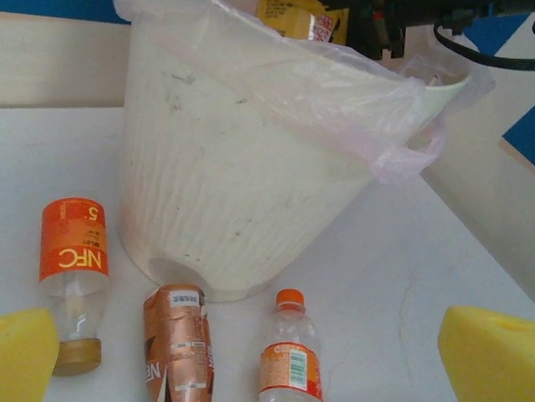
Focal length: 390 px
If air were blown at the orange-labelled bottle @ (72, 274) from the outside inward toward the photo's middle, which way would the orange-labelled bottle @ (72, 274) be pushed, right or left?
right

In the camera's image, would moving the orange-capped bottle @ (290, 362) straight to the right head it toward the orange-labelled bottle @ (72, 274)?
no

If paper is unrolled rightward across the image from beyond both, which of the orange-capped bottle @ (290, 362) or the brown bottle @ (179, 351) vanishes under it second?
the orange-capped bottle

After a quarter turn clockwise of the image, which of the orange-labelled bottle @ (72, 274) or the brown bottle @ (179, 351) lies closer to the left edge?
the brown bottle

